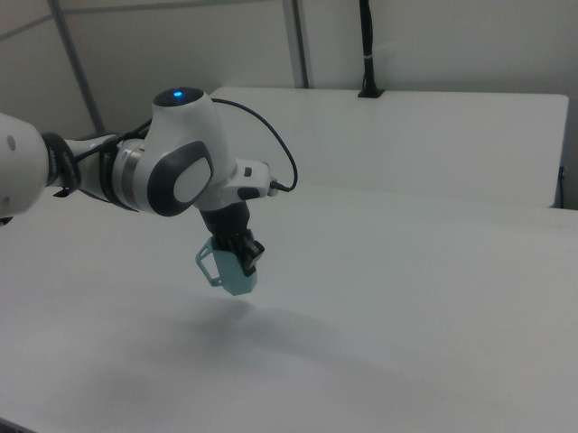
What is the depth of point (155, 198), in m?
0.694
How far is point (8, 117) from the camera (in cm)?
52.7
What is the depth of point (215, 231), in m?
0.862
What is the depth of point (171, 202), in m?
0.704
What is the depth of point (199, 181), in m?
0.728
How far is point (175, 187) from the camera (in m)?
0.698
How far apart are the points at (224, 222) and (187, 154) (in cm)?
16.4
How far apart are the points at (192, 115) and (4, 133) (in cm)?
26.0
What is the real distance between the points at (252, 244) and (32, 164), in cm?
40.9
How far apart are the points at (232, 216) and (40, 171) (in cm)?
34.8
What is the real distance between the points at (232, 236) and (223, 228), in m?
0.041
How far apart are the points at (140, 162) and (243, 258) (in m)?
0.291
